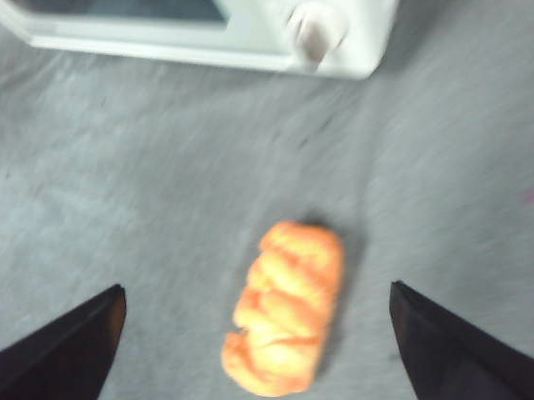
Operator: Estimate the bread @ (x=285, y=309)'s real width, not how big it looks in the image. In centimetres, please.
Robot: Around 5.9 centimetres.
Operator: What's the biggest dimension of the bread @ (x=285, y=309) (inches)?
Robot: Around 4.2 inches.
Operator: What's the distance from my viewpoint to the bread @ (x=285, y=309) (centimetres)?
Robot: Around 25.1 centimetres.
